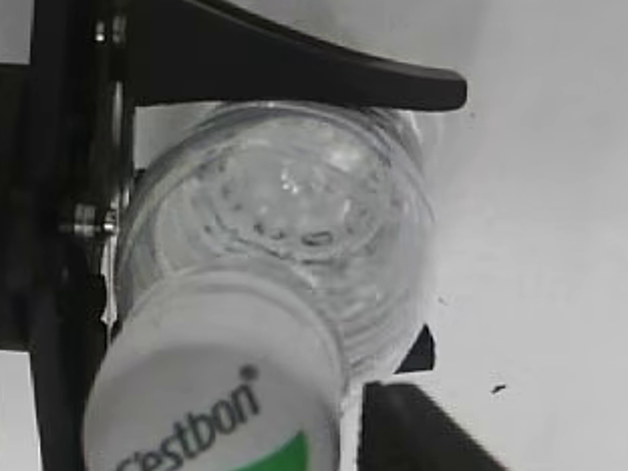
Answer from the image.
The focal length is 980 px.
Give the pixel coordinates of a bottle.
(294, 220)
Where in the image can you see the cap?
(214, 437)
